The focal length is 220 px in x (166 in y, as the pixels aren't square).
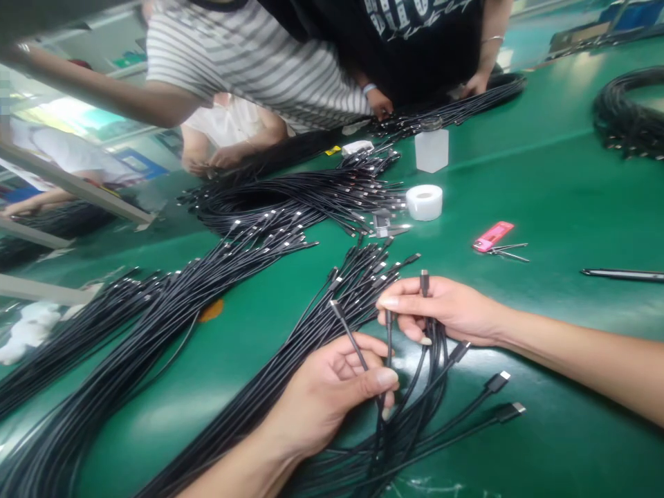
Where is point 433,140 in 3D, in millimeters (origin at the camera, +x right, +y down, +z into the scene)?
(207, -291, 417)

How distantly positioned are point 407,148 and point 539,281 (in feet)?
1.900

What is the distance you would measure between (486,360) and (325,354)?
0.560ft

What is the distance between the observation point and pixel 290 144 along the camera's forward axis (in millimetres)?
841

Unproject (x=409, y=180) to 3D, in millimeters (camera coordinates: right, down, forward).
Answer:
(181, -207, 480)

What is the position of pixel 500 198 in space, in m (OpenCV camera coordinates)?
(0.322, -0.128, 0.367)

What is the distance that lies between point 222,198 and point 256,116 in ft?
1.974

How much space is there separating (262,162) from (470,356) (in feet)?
2.813

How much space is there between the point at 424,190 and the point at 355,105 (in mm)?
664

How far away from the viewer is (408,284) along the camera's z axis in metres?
0.239

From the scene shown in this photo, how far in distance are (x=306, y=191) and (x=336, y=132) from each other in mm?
531

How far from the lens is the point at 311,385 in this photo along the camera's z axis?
0.637 ft

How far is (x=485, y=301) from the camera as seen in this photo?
0.188m

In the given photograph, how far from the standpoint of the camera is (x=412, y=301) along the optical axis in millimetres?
205

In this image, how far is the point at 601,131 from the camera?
0.382 m

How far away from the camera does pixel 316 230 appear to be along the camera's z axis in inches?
18.37

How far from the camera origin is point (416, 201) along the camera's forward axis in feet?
1.187

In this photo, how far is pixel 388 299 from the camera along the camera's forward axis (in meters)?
0.215
